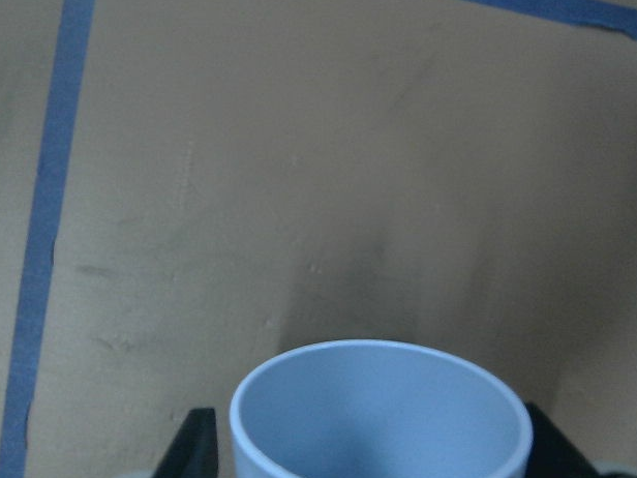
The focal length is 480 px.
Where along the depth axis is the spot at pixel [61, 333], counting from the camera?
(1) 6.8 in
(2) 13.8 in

(1)

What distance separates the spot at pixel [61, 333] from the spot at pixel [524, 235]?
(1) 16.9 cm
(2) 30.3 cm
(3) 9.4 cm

(1)

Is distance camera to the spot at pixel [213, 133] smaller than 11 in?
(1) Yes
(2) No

(1)

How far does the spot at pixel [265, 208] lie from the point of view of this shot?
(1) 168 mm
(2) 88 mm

(1)

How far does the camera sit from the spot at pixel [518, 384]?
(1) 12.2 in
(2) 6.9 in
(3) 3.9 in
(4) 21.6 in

(2)

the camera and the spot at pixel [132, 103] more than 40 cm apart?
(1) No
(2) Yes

(1)

